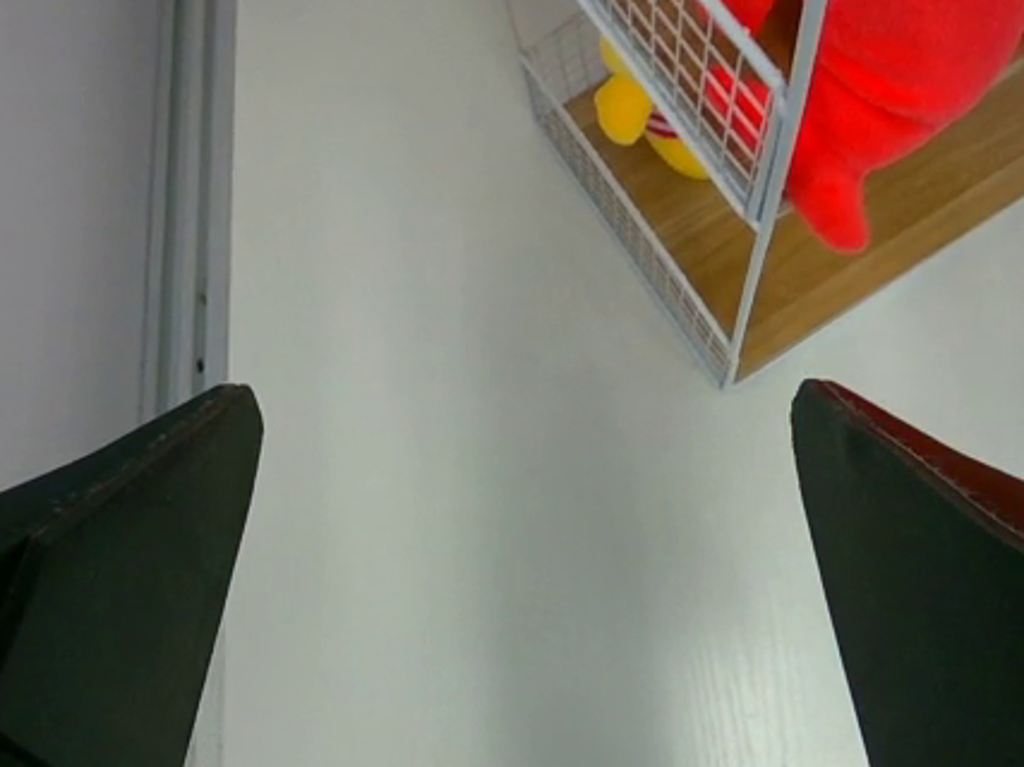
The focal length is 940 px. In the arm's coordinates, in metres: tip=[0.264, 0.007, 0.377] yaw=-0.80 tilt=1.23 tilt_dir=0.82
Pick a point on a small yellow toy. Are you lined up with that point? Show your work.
Small yellow toy: at (624, 106)
Going straight down, the gripper lands at: (633, 563)
Error right in the image ~ 0.008 m
Error up in the image ~ 0.212 m
Image right, in the arm's axes = (cos(yaw), sin(yaw)) = (cos(-0.80), sin(-0.80)) = (0.697, -0.717)
Image up, in the arm's axes = (-sin(yaw), cos(yaw)) = (0.717, 0.697)
Move = error right * image right + error up * image up = 0.008 * (0.697, -0.717) + 0.212 * (0.717, 0.697) = (0.158, 0.142) m
New position = tip + move = (0.264, 0.007) + (0.158, 0.142) = (0.422, 0.149) m
Distance to move = sqrt(0.158**2 + 0.142**2) = 0.212 m
Lined up (within 0.02 m)? 0.212 >= 0.02, so no
